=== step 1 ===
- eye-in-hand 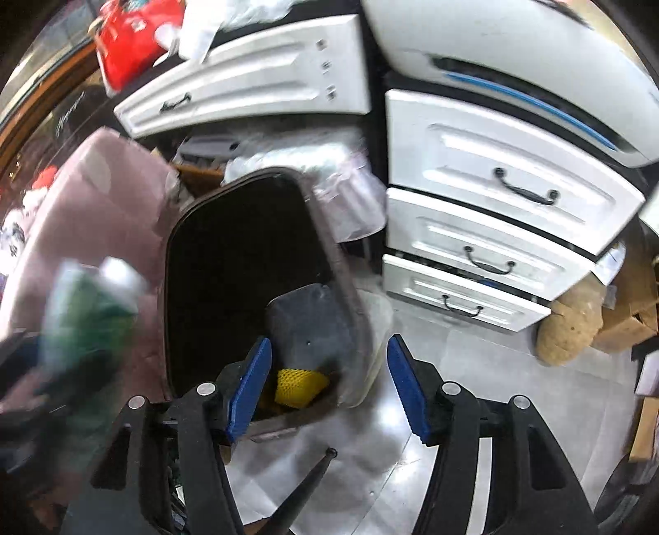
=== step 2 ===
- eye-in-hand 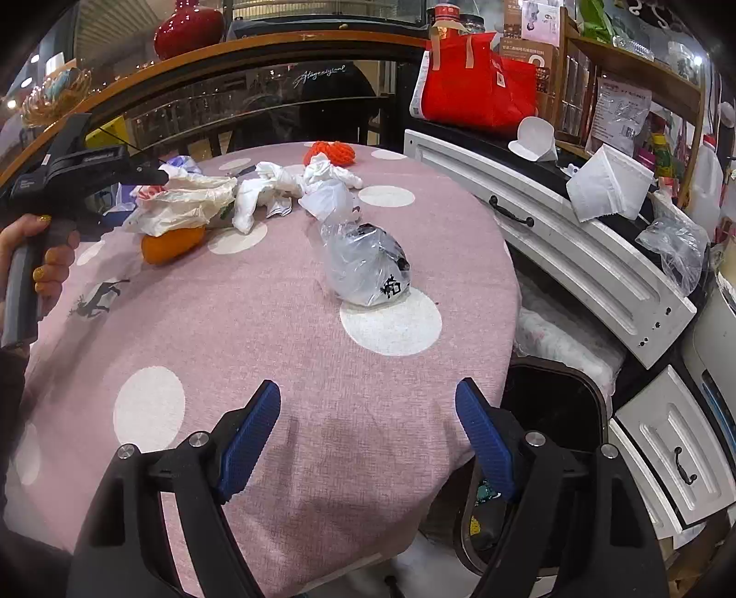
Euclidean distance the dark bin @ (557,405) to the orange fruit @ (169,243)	573 millimeters.
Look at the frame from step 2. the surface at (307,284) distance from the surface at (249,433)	148 millimeters.
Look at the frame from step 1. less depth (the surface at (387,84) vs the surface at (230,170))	The surface at (387,84).
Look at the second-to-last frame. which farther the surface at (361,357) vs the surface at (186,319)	The surface at (186,319).
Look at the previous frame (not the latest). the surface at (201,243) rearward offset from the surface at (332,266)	115 millimeters.
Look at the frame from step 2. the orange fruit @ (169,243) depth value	223 millimeters.
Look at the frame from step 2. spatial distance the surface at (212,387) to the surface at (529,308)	605 millimeters.
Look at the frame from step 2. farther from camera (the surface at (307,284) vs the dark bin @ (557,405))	The dark bin @ (557,405).
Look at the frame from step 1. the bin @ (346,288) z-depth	205 millimeters.
